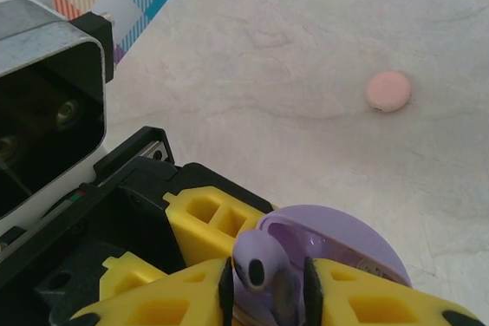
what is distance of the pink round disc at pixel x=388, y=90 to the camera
39.1 centimetres.
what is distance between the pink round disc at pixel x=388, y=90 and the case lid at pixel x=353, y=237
33.0 centimetres.
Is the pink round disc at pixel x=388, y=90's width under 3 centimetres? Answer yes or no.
No.
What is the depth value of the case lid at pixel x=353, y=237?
9.8 centimetres.
